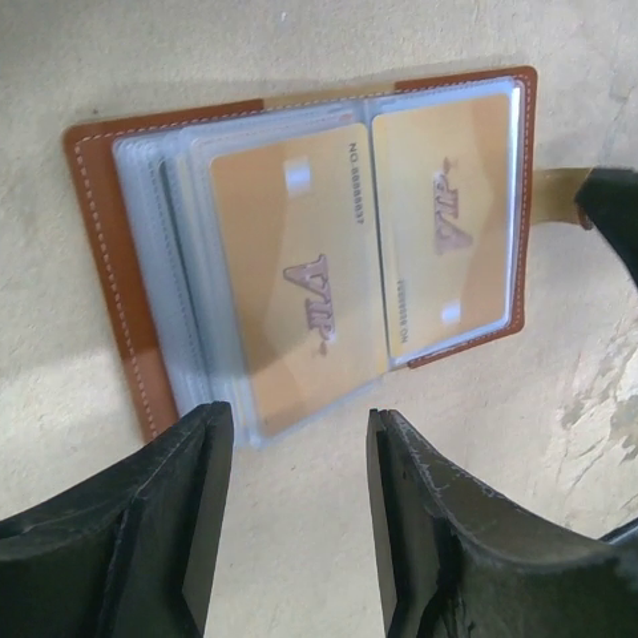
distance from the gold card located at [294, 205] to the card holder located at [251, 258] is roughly 1.9cm
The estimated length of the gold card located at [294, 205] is 8.4cm.
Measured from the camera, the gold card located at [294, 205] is 16.0cm away.
